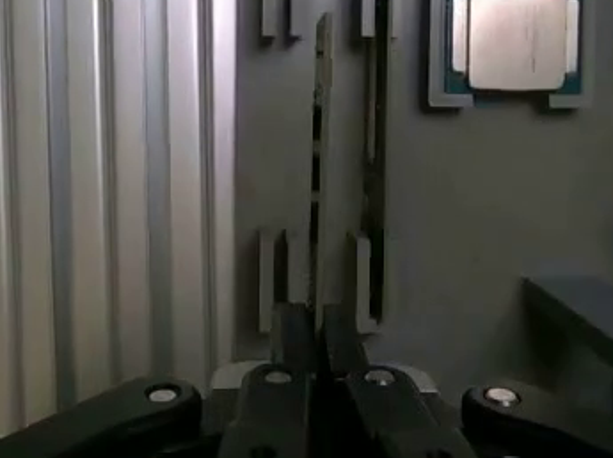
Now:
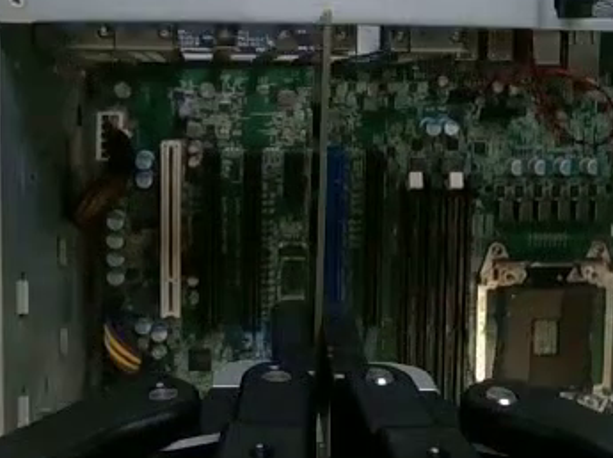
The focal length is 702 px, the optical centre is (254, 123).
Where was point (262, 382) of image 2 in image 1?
on the gripper
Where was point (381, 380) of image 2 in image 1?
on the gripper
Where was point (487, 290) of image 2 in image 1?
out of view
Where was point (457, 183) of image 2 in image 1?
out of view
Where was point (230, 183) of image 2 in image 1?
out of view
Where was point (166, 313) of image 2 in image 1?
out of view
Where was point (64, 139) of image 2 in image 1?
out of view
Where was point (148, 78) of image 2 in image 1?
out of view
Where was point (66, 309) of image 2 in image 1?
out of view
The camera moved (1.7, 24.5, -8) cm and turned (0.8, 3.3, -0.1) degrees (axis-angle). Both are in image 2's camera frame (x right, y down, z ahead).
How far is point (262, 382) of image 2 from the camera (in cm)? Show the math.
Match in image 1: it moves with the camera, so can't triangulate
Depth ~ 10.7 cm
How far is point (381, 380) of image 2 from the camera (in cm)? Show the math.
Match in image 1: it moves with the camera, so can't triangulate
Depth ~ 10.9 cm
